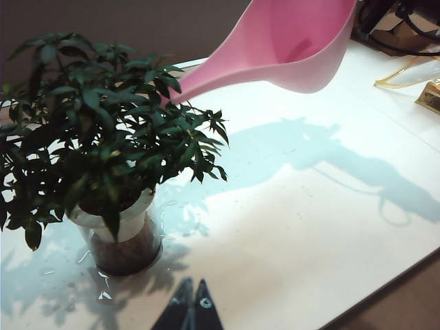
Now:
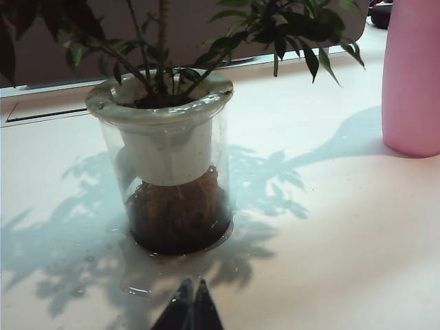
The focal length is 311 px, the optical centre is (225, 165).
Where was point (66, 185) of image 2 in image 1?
hidden
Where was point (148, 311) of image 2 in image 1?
[114, 313]
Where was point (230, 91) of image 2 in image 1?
[153, 192]
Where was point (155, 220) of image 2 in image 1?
[112, 259]
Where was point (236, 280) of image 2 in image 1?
[164, 287]
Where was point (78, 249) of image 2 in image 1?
[61, 278]
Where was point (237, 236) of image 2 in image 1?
[165, 255]
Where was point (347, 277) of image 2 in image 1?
[228, 274]
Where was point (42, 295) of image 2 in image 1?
[47, 314]
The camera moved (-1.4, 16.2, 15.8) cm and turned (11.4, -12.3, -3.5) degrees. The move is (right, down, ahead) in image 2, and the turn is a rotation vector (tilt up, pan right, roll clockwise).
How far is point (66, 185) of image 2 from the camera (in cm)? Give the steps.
Same point in image 1: hidden, so can't triangulate
Estimated depth ~ 37.5 cm
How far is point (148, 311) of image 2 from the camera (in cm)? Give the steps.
Same point in image 1: (114, 313)
Lens distortion: small
With the camera's turn undone = (114, 313) rotated by (-11.4, 12.3, 3.5) degrees = (165, 380)
Disparity in y = 380 - 311 = 69 px
Pixels from centre = 380 - 165 = 215 px
Depth = (focal length * move down - pixels from centre * move ahead) / disparity = (311 * 16.2 - 215 * 15.8) / 69 = (5038.2 - 3397) / 69 = 1641.2 / 69 = 23.8 cm
